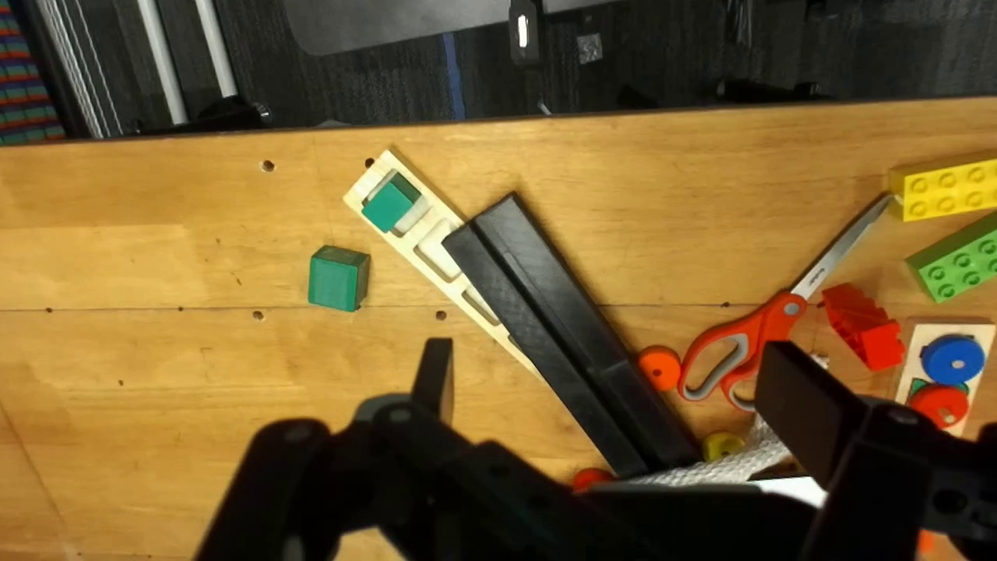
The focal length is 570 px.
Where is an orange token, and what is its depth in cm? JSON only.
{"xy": [660, 369], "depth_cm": 44.8}
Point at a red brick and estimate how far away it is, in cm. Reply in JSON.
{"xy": [864, 326], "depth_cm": 36.7}
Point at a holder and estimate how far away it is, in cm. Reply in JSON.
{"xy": [926, 334], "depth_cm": 41.2}
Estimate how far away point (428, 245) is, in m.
0.437
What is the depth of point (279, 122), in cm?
136.8
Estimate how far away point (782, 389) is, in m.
0.146
